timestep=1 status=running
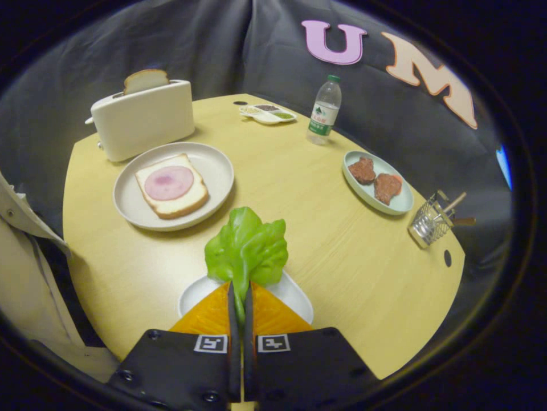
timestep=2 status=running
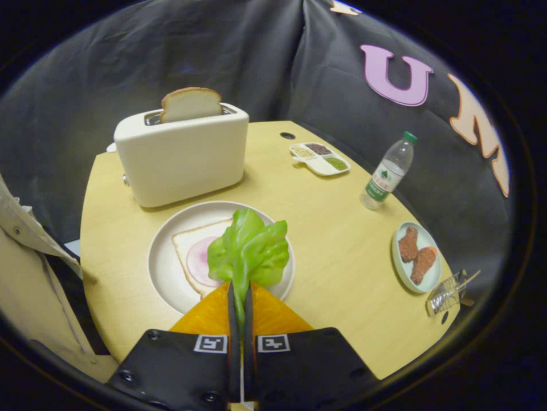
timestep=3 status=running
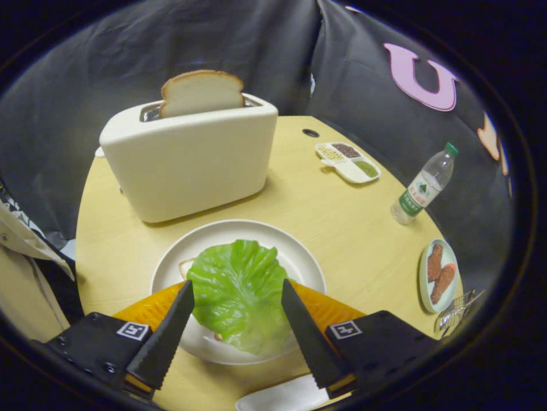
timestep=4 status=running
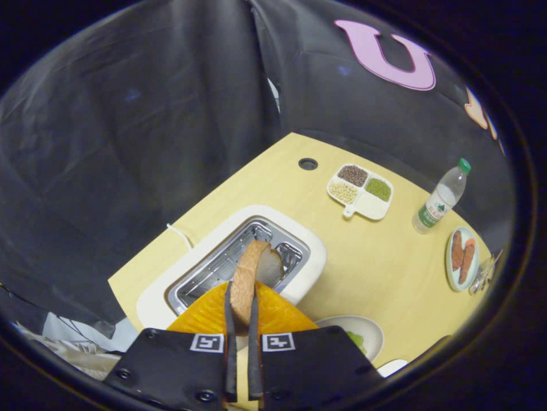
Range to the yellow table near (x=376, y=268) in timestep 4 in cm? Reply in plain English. In camera coordinates, the yellow table near (x=376, y=268) in timestep 4 has a depth of 30.5 cm.
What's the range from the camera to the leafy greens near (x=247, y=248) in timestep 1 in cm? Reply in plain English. Relative to the camera, the leafy greens near (x=247, y=248) in timestep 1 sits at a depth of 14.4 cm.
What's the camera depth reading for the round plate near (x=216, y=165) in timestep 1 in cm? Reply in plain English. Measured from the camera, the round plate near (x=216, y=165) in timestep 1 is 31.9 cm away.
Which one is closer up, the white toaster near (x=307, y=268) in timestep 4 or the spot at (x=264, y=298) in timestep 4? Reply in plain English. Comparing how far the white toaster near (x=307, y=268) in timestep 4 and the spot at (x=264, y=298) in timestep 4 are from the camera, the nearer is the spot at (x=264, y=298) in timestep 4.
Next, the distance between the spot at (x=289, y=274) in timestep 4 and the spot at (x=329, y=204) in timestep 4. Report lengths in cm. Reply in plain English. Straight-line distance, the spot at (x=289, y=274) in timestep 4 to the spot at (x=329, y=204) in timestep 4: 28.6 cm.
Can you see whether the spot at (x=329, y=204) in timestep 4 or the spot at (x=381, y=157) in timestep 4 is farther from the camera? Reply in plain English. Of the spot at (x=329, y=204) in timestep 4 and the spot at (x=381, y=157) in timestep 4, the more remote from the camera is the spot at (x=381, y=157) in timestep 4.
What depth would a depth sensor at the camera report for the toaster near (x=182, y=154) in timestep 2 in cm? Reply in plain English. Looking through the camera, the toaster near (x=182, y=154) in timestep 2 is about 23.8 cm away.
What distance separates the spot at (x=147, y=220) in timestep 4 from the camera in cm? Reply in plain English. Looking through the camera, the spot at (x=147, y=220) in timestep 4 is about 55.4 cm away.
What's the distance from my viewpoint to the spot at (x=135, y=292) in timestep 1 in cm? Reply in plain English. The range from the camera to the spot at (x=135, y=292) in timestep 1 is 16.3 cm.
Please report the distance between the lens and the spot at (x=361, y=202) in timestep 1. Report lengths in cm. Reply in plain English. The depth of the spot at (x=361, y=202) in timestep 1 is 35.5 cm.
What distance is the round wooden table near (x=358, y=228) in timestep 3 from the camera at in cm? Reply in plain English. Looking through the camera, the round wooden table near (x=358, y=228) in timestep 3 is about 31.8 cm away.
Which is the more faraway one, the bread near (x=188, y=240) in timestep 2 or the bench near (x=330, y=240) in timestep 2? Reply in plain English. Comparing how far the bread near (x=188, y=240) in timestep 2 and the bench near (x=330, y=240) in timestep 2 are from the camera, the farther is the bench.
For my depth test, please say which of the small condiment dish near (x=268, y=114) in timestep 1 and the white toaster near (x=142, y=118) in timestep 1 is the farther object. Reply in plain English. Measured from the camera, the farther of the small condiment dish near (x=268, y=114) in timestep 1 and the white toaster near (x=142, y=118) in timestep 1 is the small condiment dish.
